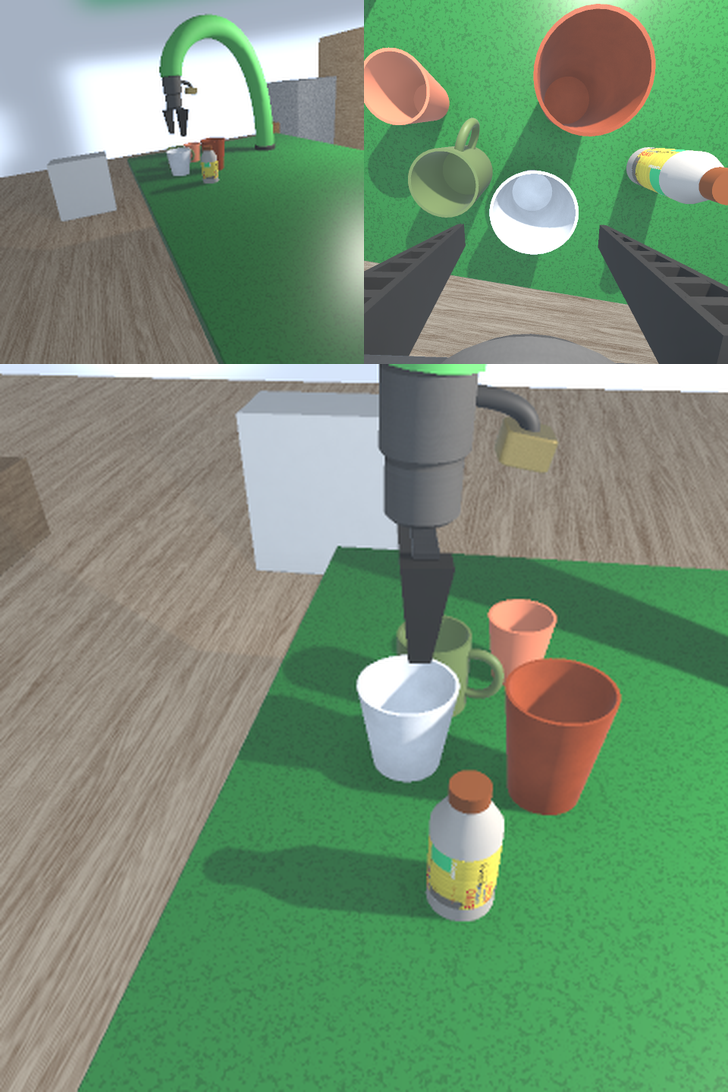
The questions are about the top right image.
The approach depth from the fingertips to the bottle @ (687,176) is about 0.050 m.
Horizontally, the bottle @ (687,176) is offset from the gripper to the right.
